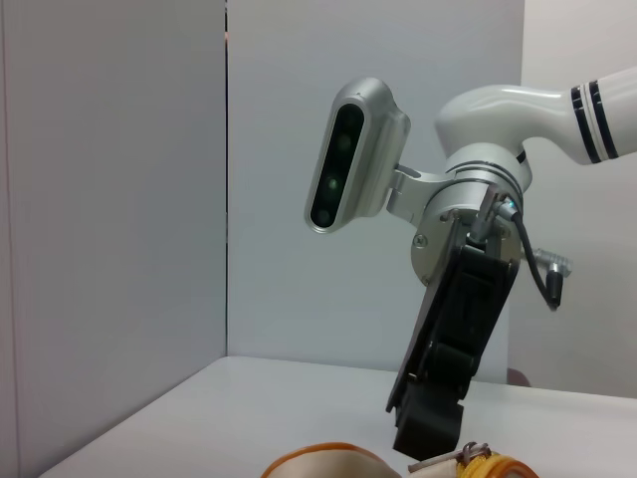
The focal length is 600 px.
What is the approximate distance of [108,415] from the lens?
0.667 m

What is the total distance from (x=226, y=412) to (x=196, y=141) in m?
0.362

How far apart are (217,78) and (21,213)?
42.8 cm

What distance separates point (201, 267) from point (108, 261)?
0.696 ft

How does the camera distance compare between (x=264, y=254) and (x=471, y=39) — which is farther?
(x=264, y=254)

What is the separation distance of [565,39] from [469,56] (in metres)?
0.762

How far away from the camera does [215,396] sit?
0.771 meters

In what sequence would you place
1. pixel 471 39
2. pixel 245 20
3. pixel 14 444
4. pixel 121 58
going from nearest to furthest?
pixel 14 444 → pixel 121 58 → pixel 471 39 → pixel 245 20

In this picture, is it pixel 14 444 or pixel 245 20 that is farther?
pixel 245 20

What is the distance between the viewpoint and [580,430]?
674 mm

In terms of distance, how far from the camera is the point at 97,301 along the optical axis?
2.096 feet

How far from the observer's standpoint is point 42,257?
561mm

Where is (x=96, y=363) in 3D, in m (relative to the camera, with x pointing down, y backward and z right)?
(0.129, -0.643, -0.227)

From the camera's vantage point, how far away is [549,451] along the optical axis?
2.046 feet

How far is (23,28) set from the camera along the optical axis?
53.0 cm

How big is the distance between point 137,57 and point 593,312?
1245 millimetres

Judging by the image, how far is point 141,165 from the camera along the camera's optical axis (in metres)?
0.710

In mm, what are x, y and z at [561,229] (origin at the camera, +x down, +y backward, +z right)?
(-30, -1484, 607)

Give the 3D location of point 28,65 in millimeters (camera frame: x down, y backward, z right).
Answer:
(-155, -537, -249)

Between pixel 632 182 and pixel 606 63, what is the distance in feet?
0.924

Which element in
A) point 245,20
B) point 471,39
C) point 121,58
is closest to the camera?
point 121,58

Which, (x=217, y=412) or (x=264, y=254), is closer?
(x=217, y=412)

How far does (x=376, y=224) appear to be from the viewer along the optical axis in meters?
0.864
